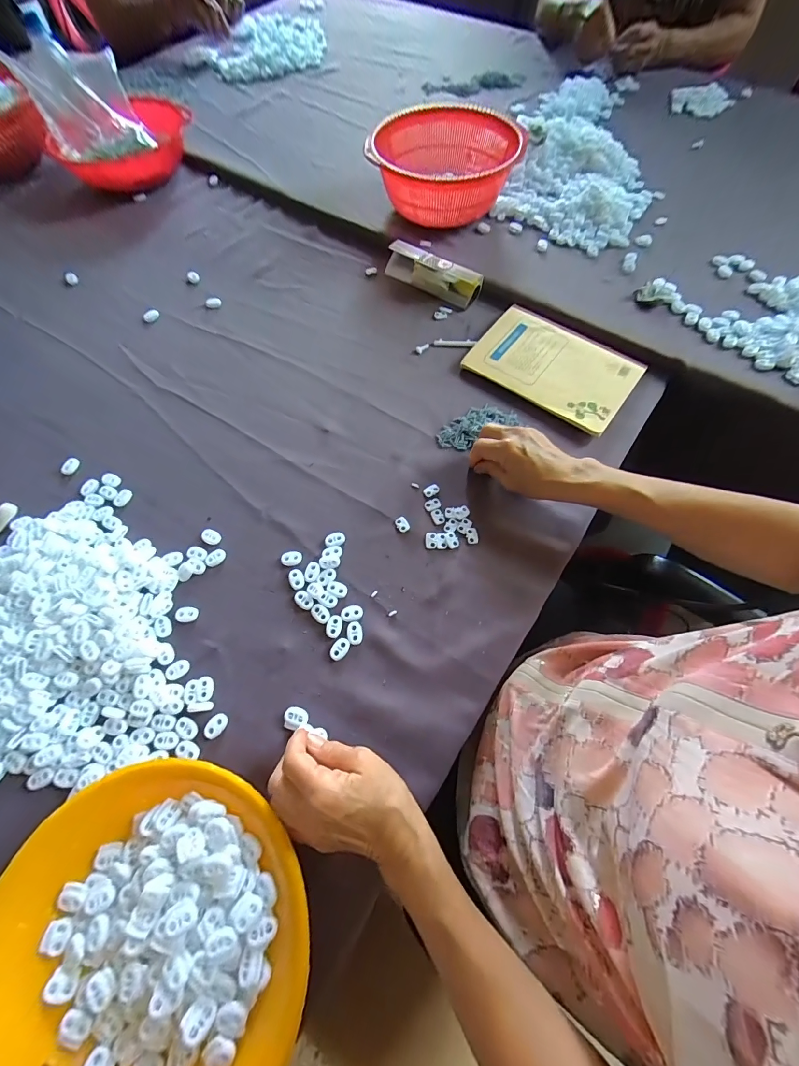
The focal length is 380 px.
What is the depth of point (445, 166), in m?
0.555
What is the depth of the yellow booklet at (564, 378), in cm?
50.8
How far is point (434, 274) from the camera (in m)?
0.561
